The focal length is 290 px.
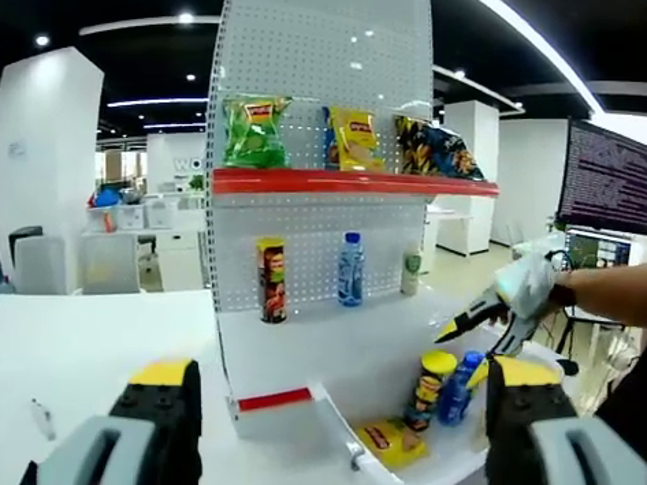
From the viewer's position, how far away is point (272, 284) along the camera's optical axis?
0.676 metres

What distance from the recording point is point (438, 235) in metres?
4.561

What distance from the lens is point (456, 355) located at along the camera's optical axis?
0.595 metres

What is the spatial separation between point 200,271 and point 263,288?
82.38 inches

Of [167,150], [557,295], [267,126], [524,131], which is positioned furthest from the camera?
[167,150]

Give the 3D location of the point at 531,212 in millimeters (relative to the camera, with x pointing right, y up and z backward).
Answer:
(3523, 468, -3948)

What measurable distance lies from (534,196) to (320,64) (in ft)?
15.658

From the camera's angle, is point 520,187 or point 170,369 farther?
point 520,187

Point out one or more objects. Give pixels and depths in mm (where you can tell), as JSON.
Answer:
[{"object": "chip can", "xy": [271, 280], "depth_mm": 673}, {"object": "white pegboard counter", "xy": [322, 45], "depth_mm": 681}, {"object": "white shopping basket", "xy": [375, 474]}, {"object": "water bottle", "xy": [349, 268]}]

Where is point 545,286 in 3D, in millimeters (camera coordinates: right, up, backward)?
(264, -58, -268)

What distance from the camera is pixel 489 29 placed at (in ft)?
6.552

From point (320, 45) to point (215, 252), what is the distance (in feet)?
2.114

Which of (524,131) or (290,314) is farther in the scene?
(524,131)

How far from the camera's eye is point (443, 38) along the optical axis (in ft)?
7.928

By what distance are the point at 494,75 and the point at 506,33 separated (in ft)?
3.896

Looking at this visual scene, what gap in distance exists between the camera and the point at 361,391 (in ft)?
1.662

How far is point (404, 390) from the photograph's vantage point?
0.549 m

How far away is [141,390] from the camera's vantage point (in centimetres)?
7.6
